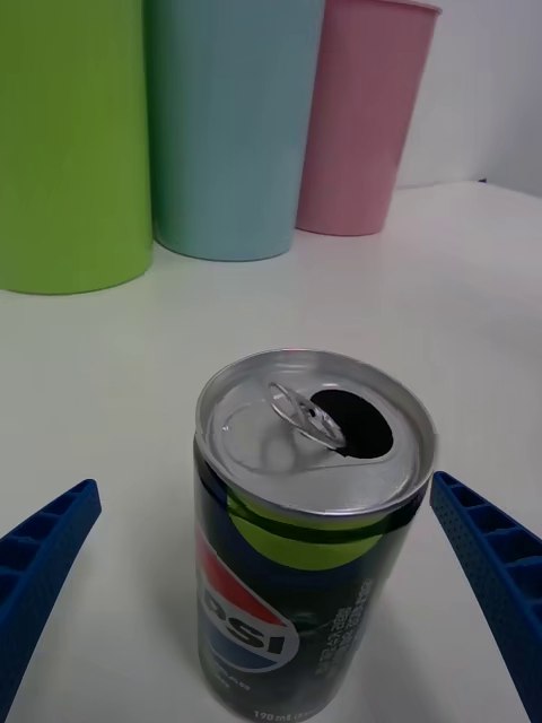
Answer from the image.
Check if the surface at (218, 384) is closer to camera than the surface at (67, 458).

yes

how far away is the surface at (506, 191) from the camera in this shot
Roughly is fine.

826 millimetres

What's the distance from my viewpoint to the surface at (479, 69)? Roughly is fine.

730 millimetres

Which one is farther, camera-wise: the surface at (299, 346) or the surface at (104, 503)?

the surface at (299, 346)

Quick check: how far is the surface at (67, 458) from the surface at (218, 384)? Roughly is fine.

142 millimetres

What is the distance between the camera and the surface at (82, 285)? Roughly is fine.

351 millimetres

How much distance lies between the surface at (299, 346) and the surface at (104, 503), point to point? Roughly is fine.

169 millimetres

